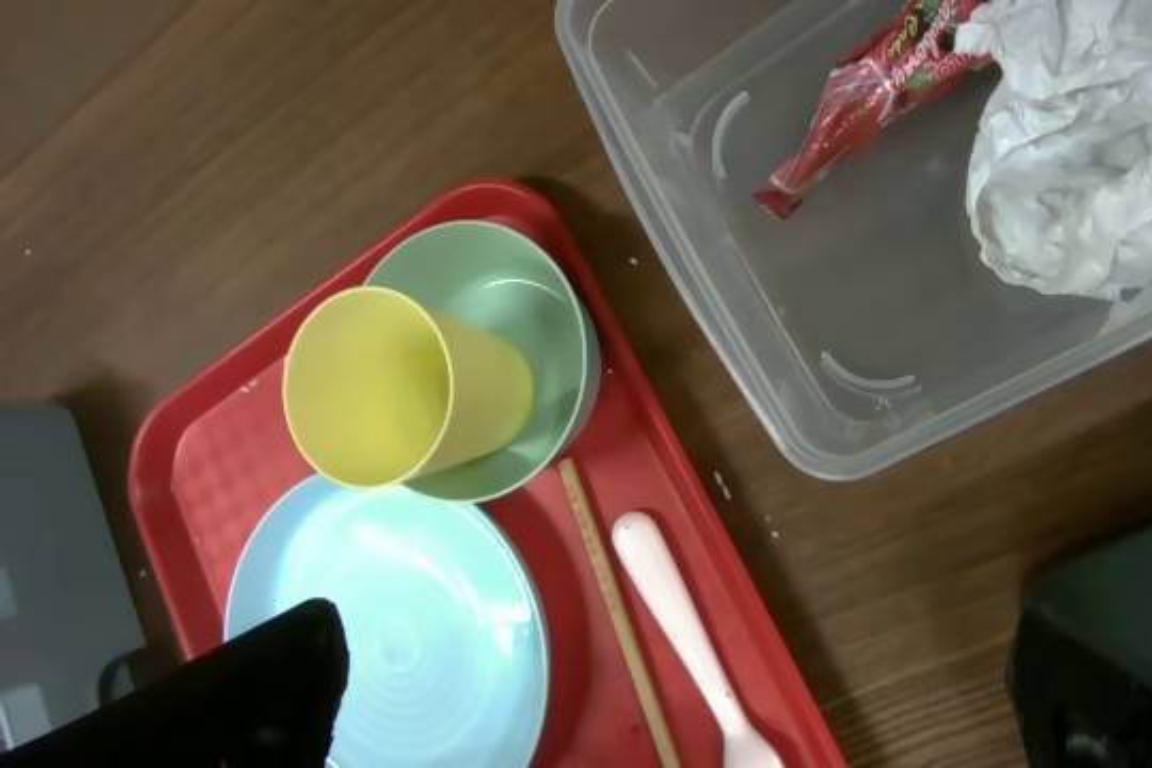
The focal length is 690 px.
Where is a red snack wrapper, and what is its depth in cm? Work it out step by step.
Pixel: (875, 86)
Edge pixels: (839, 59), (887, 122)
Apparent size = √((887 - 839)² + (122 - 59)²) = 79 px
Real size ≈ 3.2 cm
Distance = focal length × real size / apparent size = 690 × 3.2 / 79 = 27.9 cm
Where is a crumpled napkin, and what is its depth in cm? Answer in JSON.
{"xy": [1129, 129], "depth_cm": 25.0}
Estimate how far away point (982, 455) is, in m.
0.278
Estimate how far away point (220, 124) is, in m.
0.403
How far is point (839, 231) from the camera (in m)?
0.294
